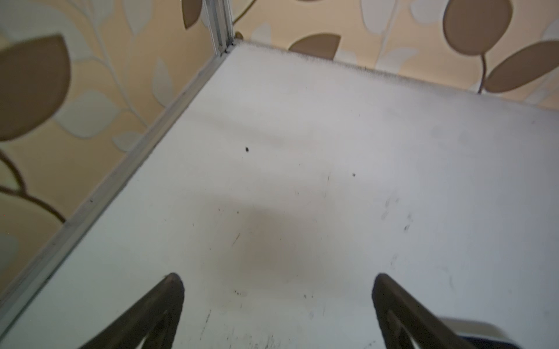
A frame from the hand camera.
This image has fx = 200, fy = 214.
**What is the depth value of the spot at [189, 190]? Give it in centimetres. A rough figure will do.**
It's about 23 centimeters away.

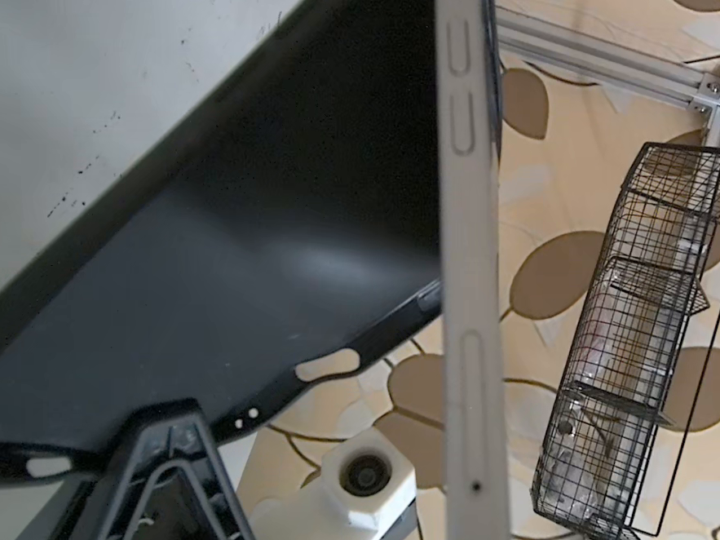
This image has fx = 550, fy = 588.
**What is the depth value of the spot at [346, 25]? Give it in centimetres. A rough figure will do.**
It's about 9 centimeters away.

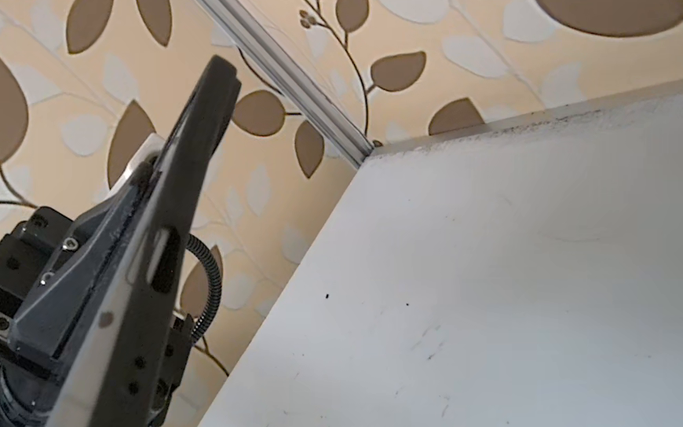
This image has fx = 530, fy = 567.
**What is the depth value of the spot at [606, 393]? Give it in centimetres. A rough figure will do.**
It's about 40 centimeters away.

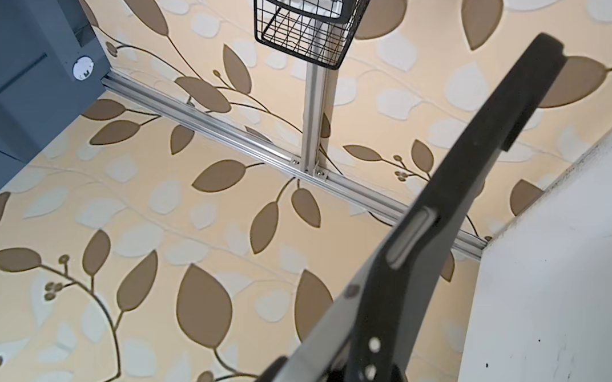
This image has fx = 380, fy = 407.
**What is the depth value of the spot at [250, 32]? Give it in centimetres. A rough figure will do.**
It's about 67 centimeters away.

